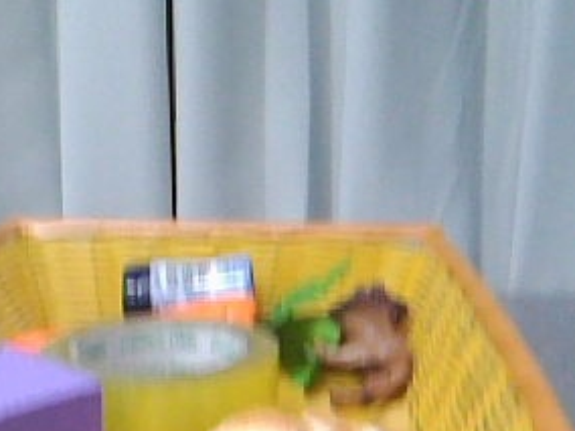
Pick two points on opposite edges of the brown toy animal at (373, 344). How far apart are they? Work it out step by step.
Actual size ≈ 4.8 cm
Edge pixels: (320, 349), (407, 341)
Apparent size = √((407 - 320)² + (349 - 341)²) = 87 px
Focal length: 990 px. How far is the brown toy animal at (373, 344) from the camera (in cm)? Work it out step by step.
Distance from the camera = focal length × actual size / apparent size = 990 × 4.8 / 87 = 54.6 cm
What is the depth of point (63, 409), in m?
0.36
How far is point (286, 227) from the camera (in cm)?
64.2
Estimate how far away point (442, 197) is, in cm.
77.1
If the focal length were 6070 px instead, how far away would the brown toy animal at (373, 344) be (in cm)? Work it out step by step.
Distance from the camera = focal length × actual size / apparent size = 6070 × 4.8 / 87 = 334.9 cm
